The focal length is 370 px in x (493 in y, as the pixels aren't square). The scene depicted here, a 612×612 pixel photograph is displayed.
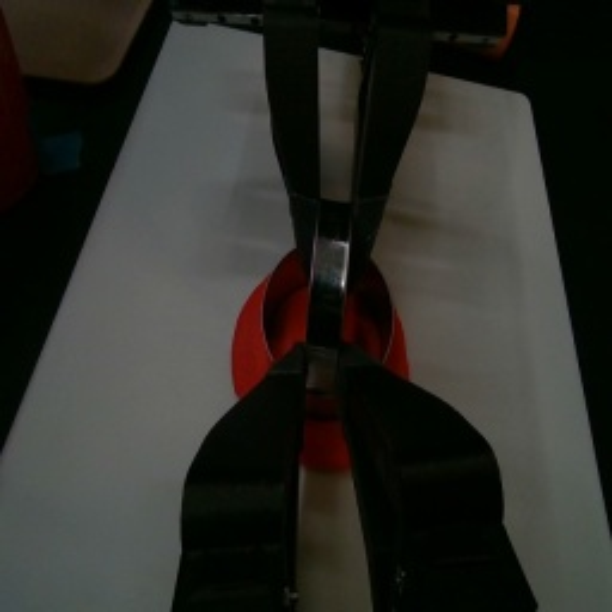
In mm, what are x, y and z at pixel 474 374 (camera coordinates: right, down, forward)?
(76, 23, 167)

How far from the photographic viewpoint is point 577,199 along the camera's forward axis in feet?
0.69

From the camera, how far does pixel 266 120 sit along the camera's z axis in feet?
0.67

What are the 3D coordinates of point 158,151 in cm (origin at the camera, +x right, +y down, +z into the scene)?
(-7.6, -6.0, 19.0)

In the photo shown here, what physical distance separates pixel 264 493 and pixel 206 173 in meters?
0.15

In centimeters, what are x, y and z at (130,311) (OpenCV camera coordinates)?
(-7.6, 0.2, 16.0)

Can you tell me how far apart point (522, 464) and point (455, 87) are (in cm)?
17.0

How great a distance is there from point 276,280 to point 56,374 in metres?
0.09

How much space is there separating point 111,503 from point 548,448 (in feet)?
0.58

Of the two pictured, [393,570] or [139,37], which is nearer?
[393,570]

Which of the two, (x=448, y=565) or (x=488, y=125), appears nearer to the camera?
(x=448, y=565)

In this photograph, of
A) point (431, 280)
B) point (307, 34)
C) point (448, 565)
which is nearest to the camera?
point (448, 565)

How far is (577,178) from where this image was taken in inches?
8.49

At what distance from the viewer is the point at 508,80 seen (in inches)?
9.40

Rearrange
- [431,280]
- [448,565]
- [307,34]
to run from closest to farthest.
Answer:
[448,565] < [307,34] < [431,280]

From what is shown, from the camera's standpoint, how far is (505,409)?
6.41 inches

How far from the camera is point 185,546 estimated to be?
7.0 centimetres

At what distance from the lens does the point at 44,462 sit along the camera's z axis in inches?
5.41

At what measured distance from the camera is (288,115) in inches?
5.12

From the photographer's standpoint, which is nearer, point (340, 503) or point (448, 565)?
point (448, 565)

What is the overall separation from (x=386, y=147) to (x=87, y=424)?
0.450ft

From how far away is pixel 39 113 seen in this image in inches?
7.56

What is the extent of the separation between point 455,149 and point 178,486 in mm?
193
